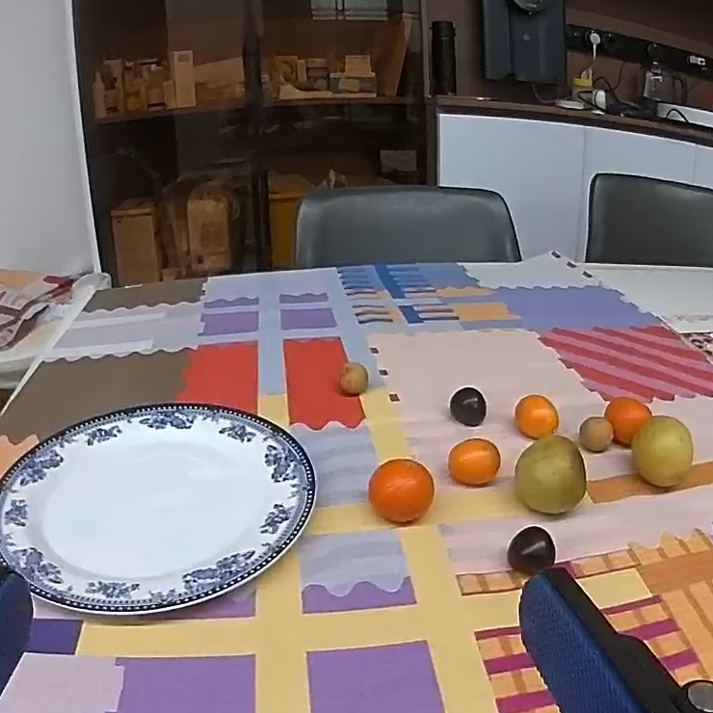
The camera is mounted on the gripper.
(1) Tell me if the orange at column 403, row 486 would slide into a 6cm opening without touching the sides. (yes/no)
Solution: yes
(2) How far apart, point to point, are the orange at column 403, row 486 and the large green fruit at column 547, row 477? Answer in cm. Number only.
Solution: 9
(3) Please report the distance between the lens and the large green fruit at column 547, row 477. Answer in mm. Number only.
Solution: 327
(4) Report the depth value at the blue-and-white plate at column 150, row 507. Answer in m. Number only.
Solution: 0.37
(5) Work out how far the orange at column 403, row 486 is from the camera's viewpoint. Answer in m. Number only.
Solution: 0.34
